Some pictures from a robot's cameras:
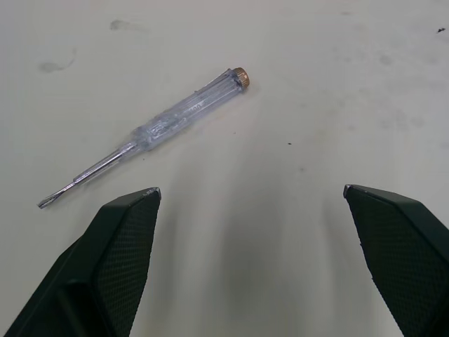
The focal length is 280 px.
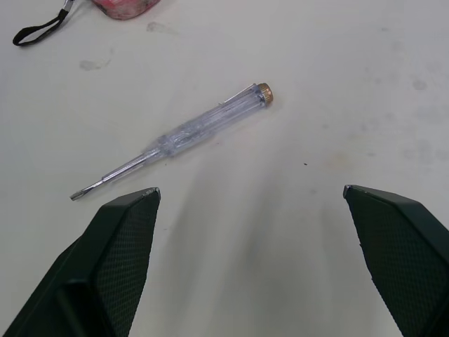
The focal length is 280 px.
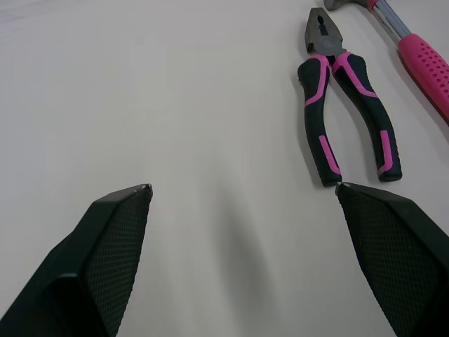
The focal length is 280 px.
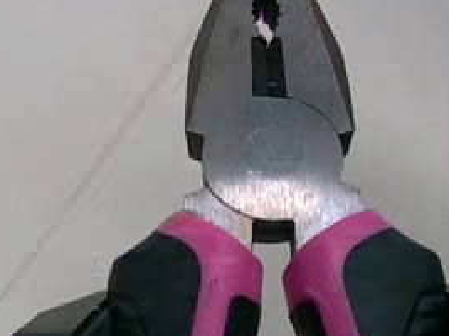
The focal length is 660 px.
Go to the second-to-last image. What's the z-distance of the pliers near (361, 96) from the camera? 19.3 centimeters
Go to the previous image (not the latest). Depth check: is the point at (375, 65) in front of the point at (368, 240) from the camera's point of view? no
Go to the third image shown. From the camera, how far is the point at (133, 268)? 8.3 centimeters
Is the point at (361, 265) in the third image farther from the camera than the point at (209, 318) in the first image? no
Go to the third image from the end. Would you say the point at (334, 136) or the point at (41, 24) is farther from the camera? the point at (41, 24)
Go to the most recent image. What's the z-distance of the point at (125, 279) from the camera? 8.8 centimeters
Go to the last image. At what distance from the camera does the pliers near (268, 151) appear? 9.4 centimeters
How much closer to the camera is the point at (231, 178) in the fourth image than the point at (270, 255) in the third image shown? 7.1 centimeters
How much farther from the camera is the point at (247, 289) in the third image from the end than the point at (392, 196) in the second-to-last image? 5.3 centimeters
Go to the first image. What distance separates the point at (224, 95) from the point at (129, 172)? 6.5 centimeters
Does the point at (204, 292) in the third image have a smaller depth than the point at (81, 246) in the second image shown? no
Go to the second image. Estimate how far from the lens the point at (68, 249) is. 6.2 centimeters
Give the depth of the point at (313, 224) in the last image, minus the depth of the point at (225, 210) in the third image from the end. -6.0 centimeters
